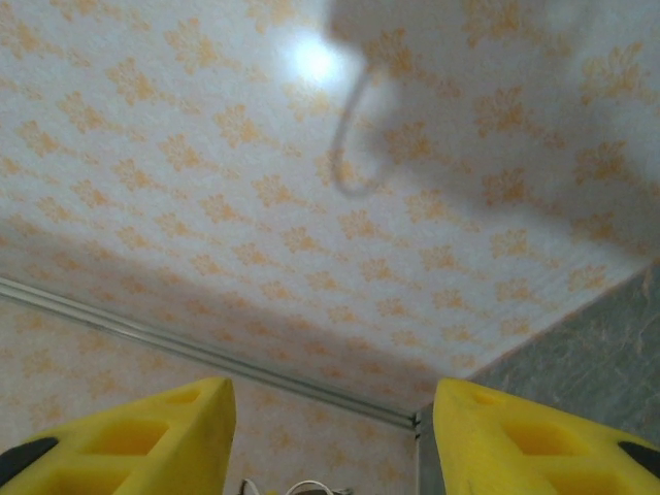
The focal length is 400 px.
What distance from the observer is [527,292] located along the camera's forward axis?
0.579 meters

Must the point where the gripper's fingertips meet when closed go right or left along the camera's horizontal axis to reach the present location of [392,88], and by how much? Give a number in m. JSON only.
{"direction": "right", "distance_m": 0.058}

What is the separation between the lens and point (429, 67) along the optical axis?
1.244 feet

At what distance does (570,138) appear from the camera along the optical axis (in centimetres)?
40.5

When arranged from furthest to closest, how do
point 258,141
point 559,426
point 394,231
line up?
point 394,231 → point 258,141 → point 559,426

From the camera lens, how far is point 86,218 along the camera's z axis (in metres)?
0.630

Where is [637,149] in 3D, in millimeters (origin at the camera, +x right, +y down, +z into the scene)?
(305, -95, 401)

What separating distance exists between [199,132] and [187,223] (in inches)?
6.65

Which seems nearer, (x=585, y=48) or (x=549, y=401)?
(x=585, y=48)

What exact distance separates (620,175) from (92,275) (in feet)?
2.738

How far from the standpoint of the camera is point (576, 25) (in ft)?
1.096

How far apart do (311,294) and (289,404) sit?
34.4 cm

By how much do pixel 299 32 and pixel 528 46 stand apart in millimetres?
207

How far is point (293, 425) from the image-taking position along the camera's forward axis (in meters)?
0.856

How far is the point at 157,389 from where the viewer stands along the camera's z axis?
806mm

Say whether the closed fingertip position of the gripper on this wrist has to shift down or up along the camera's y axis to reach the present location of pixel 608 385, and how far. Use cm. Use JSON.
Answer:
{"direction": "down", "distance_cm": 13.8}

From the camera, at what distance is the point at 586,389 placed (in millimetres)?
516

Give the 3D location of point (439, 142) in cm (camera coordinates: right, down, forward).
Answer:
(11.4, -10.9, 43.4)

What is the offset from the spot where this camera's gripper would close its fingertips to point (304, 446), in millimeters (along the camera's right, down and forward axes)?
(-62, 388, 748)

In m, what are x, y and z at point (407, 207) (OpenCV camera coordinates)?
(0.092, -0.045, 0.505)

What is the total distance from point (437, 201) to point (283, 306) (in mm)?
354

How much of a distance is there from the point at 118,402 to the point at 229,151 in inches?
22.79

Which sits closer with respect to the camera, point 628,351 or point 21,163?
point 628,351

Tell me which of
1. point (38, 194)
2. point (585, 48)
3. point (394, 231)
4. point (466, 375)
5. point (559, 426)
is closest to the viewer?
point (559, 426)

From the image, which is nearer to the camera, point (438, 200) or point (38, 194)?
point (438, 200)

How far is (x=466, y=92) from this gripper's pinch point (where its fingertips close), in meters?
0.372

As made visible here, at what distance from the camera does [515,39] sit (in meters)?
0.350
